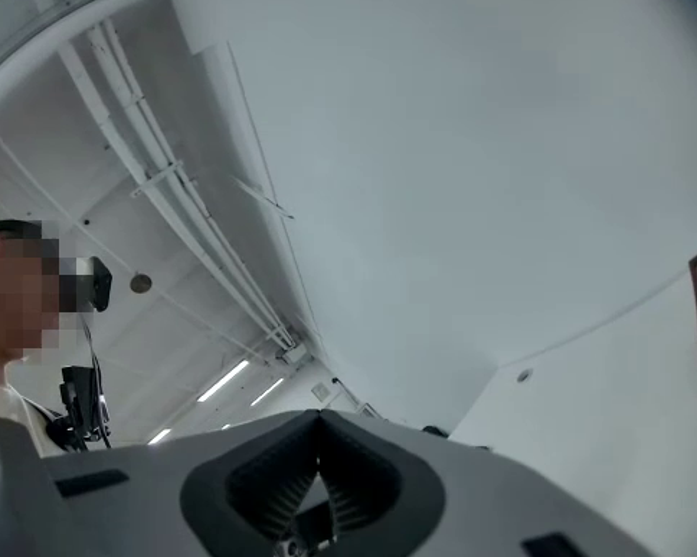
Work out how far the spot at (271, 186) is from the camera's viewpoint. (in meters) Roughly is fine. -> Estimated at 1.08 m.
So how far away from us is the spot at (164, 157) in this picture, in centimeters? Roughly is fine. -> It's about 91 cm away.
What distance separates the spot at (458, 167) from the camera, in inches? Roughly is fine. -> Roughly 17 in from the viewpoint.
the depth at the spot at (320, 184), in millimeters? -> About 816 mm from the camera.
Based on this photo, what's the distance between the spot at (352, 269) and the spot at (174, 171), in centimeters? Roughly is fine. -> Somewhere around 121 cm.
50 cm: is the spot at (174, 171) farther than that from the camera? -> yep
